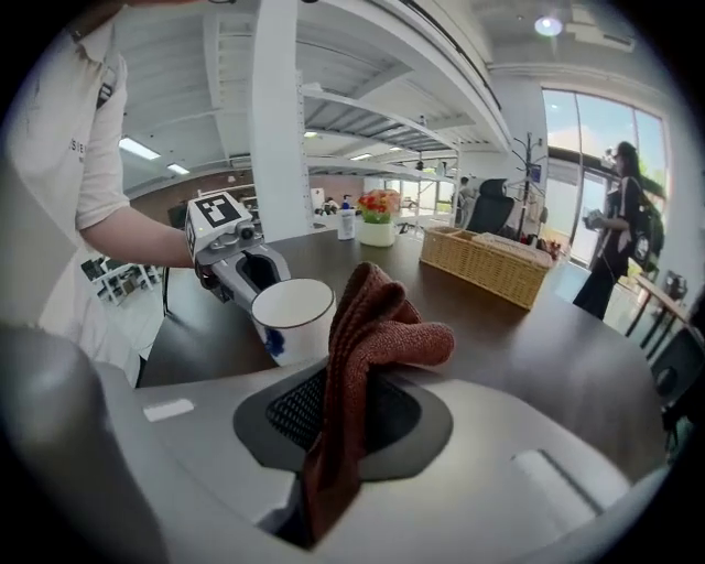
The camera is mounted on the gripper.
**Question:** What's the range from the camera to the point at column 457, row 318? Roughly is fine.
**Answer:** About 25 cm

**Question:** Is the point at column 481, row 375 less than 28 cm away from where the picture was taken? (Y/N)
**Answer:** Y

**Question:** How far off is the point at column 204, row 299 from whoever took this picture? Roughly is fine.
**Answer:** About 31 cm

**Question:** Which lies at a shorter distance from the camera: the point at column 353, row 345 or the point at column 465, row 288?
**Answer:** The point at column 353, row 345

